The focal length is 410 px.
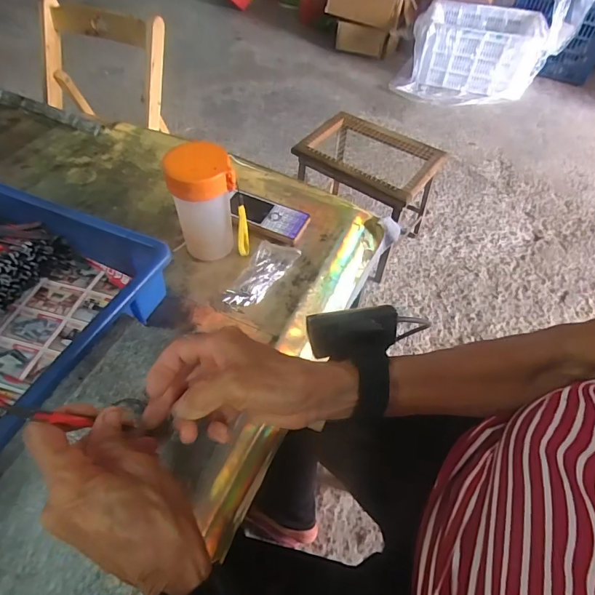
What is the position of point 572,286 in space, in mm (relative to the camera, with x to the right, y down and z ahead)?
(818, -34, 1221)

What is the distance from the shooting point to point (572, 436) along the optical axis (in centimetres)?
22.8

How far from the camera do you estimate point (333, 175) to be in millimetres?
1070

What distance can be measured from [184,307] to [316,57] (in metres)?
2.04

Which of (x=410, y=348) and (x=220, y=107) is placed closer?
(x=410, y=348)

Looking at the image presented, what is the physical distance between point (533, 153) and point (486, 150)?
7.45 inches

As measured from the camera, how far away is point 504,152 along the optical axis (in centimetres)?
166.2

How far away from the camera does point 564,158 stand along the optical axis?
1631 mm

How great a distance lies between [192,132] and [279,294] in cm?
140.4

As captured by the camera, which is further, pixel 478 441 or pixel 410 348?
pixel 410 348

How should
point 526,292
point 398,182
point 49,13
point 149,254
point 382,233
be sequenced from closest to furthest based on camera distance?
point 149,254
point 382,233
point 49,13
point 526,292
point 398,182

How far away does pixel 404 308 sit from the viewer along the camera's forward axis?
1.16 meters

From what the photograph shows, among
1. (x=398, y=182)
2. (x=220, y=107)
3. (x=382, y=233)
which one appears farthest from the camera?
(x=220, y=107)

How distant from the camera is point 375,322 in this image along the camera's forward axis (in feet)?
1.01

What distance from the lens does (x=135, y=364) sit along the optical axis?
368 mm

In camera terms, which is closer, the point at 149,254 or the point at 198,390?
the point at 198,390

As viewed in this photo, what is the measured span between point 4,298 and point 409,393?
431 millimetres

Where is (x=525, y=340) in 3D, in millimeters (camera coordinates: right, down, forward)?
(175, 33, 315)

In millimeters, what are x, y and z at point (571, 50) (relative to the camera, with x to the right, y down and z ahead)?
(1270, -1145, 1905)

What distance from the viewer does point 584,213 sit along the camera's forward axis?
1.44 metres

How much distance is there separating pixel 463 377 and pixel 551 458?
2.98 inches

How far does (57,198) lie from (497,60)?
76.38 inches

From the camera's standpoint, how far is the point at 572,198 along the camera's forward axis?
4.883 ft
